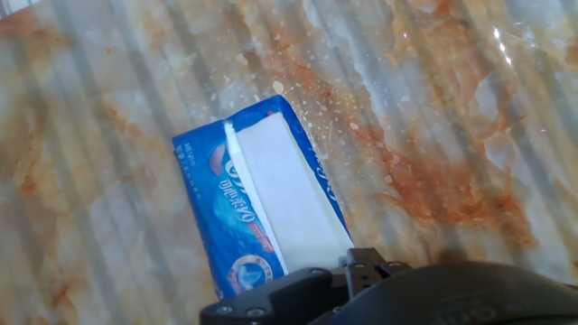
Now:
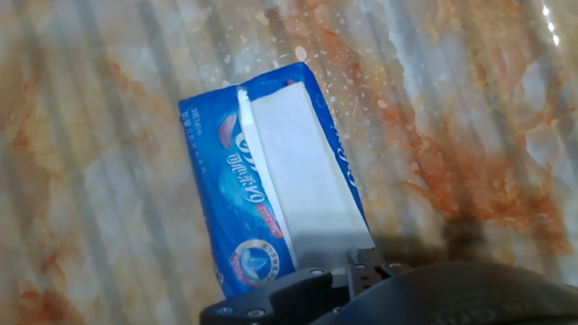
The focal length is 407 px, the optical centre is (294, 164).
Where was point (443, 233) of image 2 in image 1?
[420, 237]
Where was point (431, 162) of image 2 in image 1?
[402, 174]
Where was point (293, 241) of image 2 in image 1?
[283, 254]
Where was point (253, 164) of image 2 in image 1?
[242, 187]
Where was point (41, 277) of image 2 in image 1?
[53, 311]
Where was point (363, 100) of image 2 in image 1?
[337, 124]
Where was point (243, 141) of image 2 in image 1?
[232, 167]
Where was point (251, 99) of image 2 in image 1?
[236, 131]
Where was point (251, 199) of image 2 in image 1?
[243, 218]
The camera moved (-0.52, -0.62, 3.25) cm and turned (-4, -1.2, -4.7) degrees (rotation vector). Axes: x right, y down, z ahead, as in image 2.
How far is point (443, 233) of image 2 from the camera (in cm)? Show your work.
Same point in image 1: (420, 237)
Lens distortion: small
Corrected for the turn = (420, 237) rotated by (4, 1.2, 4.7) degrees = (423, 219)
Shift in x = 423 - 443 = -20 px
Pixels from centre = 423 - 294 = 129 px
Depth = (focal length * move right - pixels from centre * move ahead) / shift = (407 * (-0.52) - 129 * 3.25) / (-20) = (-211.64 - 419.25) / (-20) = -630.89 / (-20) = 31.5 cm
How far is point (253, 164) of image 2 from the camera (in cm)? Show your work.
Same point in image 1: (242, 187)
Lens distortion: small
Corrected for the turn = (242, 187) rotated by (4, 1.2, 4.7) degrees = (250, 155)
Shift in y = 155 - 164 = -9 px, too small to triangulate
Depth by eye: about 24.6 cm
